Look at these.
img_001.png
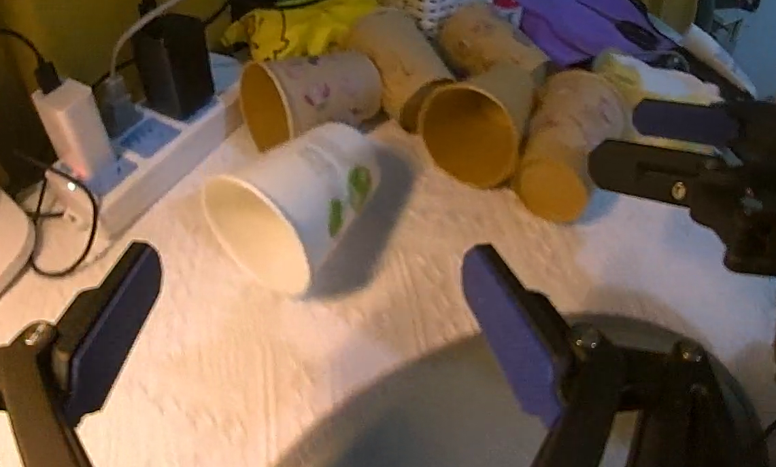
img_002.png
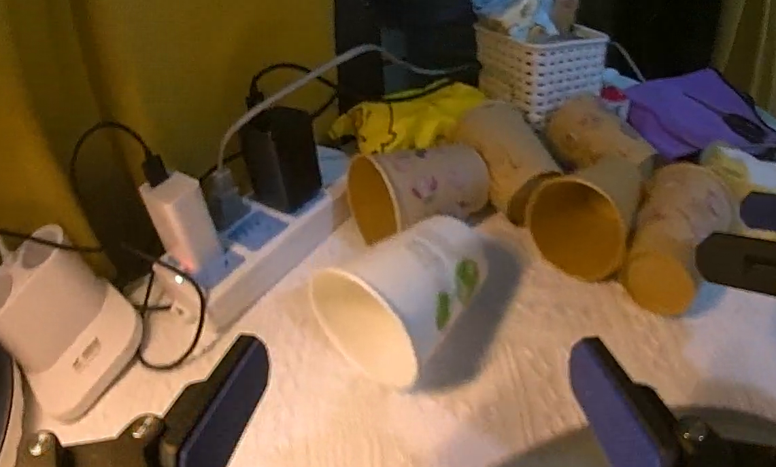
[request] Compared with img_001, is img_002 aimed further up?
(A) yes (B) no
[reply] A
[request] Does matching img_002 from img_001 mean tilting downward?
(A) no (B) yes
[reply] A
